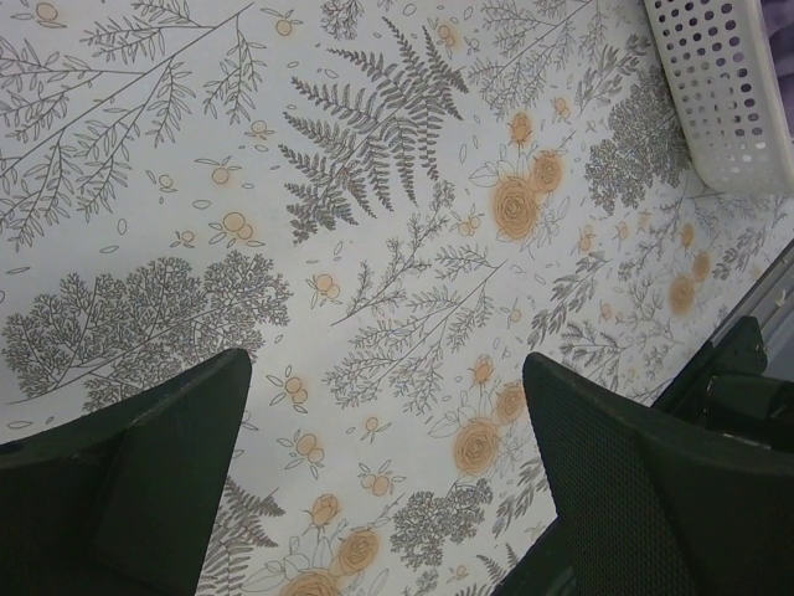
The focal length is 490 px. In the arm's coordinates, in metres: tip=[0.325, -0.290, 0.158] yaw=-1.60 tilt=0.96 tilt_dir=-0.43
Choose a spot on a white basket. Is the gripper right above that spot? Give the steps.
White basket: pixel (712, 42)
Going straight down, the gripper lands at: (264, 330)
Offset right in the image: about 0.311 m
Offset up in the image: about 0.206 m
Image right, in the arm's axes = (cos(yaw), sin(yaw)) = (cos(-1.60), sin(-1.60)) = (-0.029, -1.000)
Image up, in the arm's axes = (-sin(yaw), cos(yaw)) = (1.000, -0.029)
Move = offset right * image right + offset up * image up = 0.311 * (-0.029, -1.000) + 0.206 * (1.000, -0.029) = (0.197, -0.317) m
Target = tip + move = (0.325, -0.290) + (0.197, -0.317) = (0.522, -0.607) m
Length of the move = sqrt(0.197^2 + (-0.317)^2) = 0.373 m
Lined up (within 0.02 m)? 0.373 >= 0.02, so no
